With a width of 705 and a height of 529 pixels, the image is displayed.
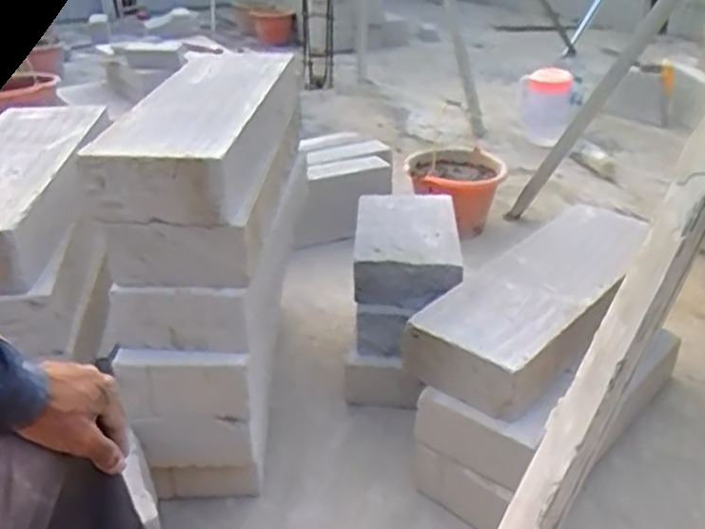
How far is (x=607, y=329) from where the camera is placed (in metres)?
0.643

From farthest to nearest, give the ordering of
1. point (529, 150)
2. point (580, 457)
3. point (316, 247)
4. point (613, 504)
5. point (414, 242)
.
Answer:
point (529, 150) > point (316, 247) > point (414, 242) > point (613, 504) > point (580, 457)

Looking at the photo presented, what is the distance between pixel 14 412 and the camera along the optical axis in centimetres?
59.3

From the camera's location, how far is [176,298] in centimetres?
102.8

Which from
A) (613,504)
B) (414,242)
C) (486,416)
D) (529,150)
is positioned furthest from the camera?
(529,150)

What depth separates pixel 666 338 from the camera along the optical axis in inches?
57.08

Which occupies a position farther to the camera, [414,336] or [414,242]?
[414,242]

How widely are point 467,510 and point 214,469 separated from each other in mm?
417

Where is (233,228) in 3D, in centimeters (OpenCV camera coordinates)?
(-16.7, -5.0, 99.8)

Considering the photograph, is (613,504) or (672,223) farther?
(613,504)

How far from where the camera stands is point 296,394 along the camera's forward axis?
4.957ft

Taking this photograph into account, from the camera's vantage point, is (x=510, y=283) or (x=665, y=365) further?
(x=665, y=365)

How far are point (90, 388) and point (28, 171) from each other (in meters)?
0.681

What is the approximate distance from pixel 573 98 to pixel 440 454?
189.8cm

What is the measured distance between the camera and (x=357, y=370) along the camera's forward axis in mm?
1486

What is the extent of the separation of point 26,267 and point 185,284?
0.231 metres

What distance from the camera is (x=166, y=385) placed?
1.092 metres

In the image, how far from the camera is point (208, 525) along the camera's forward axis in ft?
3.903

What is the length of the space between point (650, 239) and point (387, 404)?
2.740 ft

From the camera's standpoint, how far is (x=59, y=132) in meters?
1.394

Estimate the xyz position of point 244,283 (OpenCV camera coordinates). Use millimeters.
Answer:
(-159, 27, 1039)

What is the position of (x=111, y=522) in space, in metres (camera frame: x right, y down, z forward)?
(-0.228, 0.245, 0.674)

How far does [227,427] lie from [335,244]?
97.7cm
